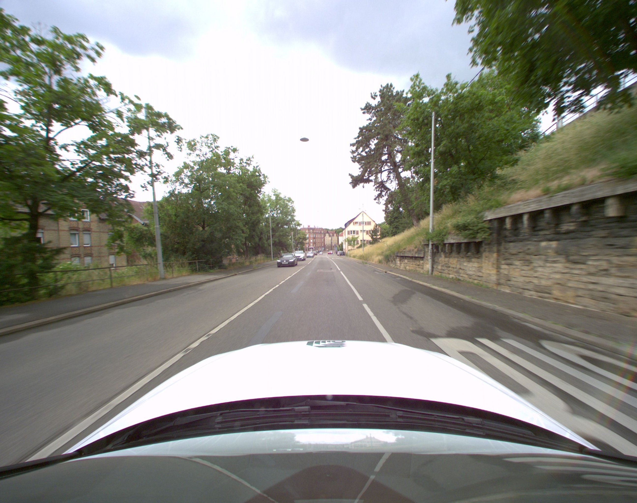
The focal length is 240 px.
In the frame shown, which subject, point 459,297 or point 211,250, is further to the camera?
point 211,250

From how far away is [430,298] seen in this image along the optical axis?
756 centimetres

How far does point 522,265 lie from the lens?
725cm

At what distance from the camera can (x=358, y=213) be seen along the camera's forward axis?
2941 inches

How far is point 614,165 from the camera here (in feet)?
14.8

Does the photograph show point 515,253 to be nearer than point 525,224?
No

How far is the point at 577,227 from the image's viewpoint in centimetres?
565

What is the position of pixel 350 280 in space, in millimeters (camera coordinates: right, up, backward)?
(1383, -1518, -12138)

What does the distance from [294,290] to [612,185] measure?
28.4 feet

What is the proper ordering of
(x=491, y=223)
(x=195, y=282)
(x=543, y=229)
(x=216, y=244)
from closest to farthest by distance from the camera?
1. (x=543, y=229)
2. (x=491, y=223)
3. (x=195, y=282)
4. (x=216, y=244)

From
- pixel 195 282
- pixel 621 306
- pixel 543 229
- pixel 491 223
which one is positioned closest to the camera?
pixel 621 306

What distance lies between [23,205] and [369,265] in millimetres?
22295

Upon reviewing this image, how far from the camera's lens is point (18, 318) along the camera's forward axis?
570 cm

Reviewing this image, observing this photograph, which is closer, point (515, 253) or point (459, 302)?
point (459, 302)

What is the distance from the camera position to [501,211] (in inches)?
302

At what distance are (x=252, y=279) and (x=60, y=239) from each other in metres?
30.2

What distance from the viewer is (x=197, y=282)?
12.4m

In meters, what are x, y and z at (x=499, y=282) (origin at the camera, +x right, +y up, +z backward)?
(5.95, -1.07, -8.04)

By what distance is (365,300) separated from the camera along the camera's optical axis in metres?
7.19

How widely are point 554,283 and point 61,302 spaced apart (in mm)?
13958

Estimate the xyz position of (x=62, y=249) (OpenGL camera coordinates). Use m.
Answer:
(-9.81, 0.03, -8.96)

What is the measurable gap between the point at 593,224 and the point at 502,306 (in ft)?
8.47

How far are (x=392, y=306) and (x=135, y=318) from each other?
6.49 meters
